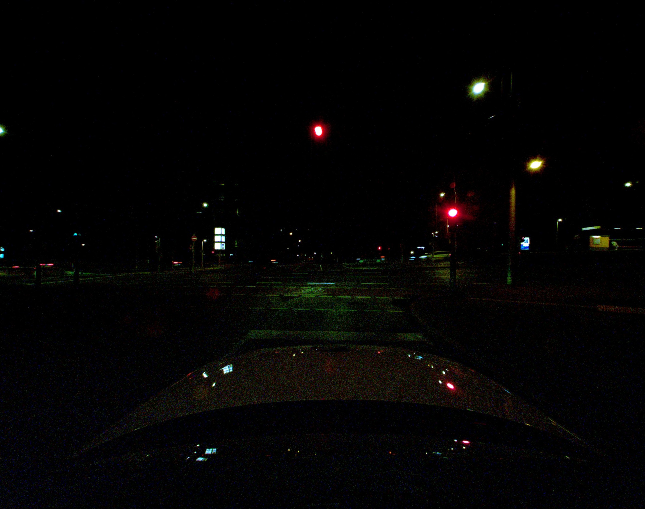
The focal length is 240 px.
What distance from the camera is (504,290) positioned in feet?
30.4

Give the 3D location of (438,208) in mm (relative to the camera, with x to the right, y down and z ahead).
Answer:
(22694, -9042, 49055)

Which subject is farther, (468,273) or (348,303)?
(468,273)

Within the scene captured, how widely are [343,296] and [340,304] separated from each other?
4.82 feet

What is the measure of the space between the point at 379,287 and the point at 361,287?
2.84 ft

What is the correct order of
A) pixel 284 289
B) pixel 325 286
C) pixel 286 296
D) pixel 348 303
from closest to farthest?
pixel 348 303 → pixel 286 296 → pixel 284 289 → pixel 325 286

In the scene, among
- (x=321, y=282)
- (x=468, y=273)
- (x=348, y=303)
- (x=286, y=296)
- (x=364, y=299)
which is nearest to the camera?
(x=348, y=303)

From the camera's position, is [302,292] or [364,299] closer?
[364,299]

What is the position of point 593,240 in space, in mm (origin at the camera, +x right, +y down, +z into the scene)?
(35159, -1569, 31838)

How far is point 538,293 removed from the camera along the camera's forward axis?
27.2 ft

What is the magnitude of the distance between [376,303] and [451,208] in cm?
433

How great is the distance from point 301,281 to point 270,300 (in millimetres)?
5713

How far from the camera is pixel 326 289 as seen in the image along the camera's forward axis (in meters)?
11.0

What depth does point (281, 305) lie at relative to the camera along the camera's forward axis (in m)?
7.53

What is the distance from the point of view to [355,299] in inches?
334

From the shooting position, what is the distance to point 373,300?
27.5 feet

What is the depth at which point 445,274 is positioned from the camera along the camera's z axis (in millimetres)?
17549

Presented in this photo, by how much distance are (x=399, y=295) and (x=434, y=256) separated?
95.8 ft

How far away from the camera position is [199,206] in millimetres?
60227

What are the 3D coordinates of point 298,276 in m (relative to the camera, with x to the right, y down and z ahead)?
(-2.12, 1.68, 17.74)

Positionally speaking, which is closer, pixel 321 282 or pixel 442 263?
pixel 321 282

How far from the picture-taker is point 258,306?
738 cm

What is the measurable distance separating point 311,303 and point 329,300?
0.73m
